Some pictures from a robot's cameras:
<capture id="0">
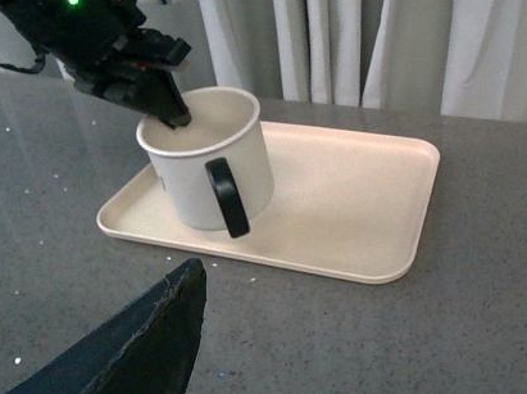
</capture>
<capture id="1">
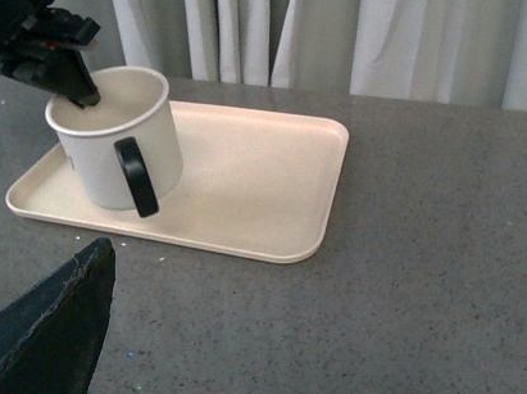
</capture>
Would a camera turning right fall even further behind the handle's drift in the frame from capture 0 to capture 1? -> Yes.
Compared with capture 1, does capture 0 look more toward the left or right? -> Left.
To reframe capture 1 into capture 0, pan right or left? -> Left.
